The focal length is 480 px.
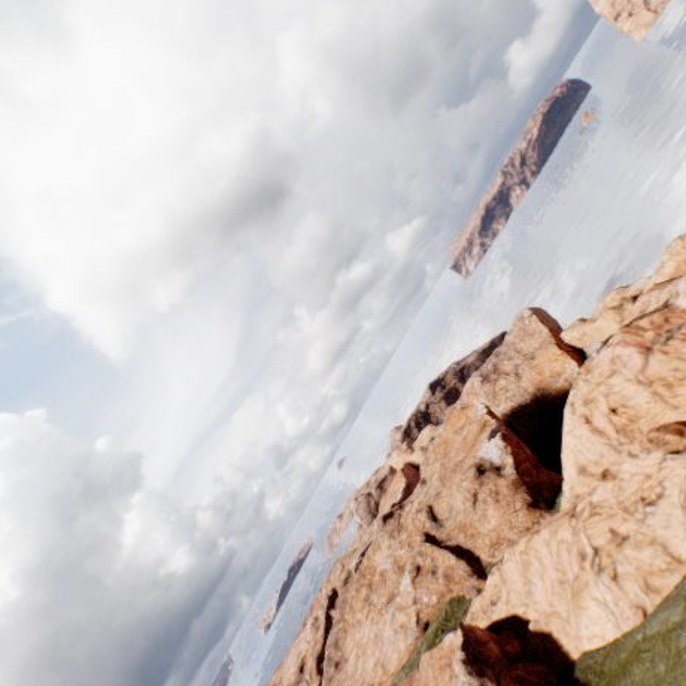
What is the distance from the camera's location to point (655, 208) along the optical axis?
71.3 meters

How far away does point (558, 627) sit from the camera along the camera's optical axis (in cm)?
2143

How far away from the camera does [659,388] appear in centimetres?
2449

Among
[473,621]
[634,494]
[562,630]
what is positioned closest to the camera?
[634,494]

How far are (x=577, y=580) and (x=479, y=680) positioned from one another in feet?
19.4

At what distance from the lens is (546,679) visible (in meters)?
19.6

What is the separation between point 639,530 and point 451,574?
23.1 m

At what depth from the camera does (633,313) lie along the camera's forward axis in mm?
40671

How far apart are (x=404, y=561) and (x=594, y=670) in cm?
3070

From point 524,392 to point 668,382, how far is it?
4297 centimetres

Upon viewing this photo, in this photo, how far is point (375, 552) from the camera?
66.1m

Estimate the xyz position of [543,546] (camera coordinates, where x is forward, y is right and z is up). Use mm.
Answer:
(24012, 10027, -10208)

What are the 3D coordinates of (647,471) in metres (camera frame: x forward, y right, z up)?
(19.18, 12.08, -5.14)

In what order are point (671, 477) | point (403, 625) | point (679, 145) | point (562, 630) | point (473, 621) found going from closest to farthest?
point (671, 477) < point (562, 630) < point (473, 621) < point (403, 625) < point (679, 145)

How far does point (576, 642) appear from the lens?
2008 centimetres

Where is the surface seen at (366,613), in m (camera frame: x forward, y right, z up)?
(55.20, 2.70, -31.56)

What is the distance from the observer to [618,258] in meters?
73.8

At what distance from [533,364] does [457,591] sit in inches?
1441

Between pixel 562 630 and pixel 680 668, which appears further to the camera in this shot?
pixel 562 630

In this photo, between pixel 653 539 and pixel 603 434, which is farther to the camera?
pixel 603 434

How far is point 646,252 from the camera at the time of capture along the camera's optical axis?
65.7 m

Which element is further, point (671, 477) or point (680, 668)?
point (671, 477)

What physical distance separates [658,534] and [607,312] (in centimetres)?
4288
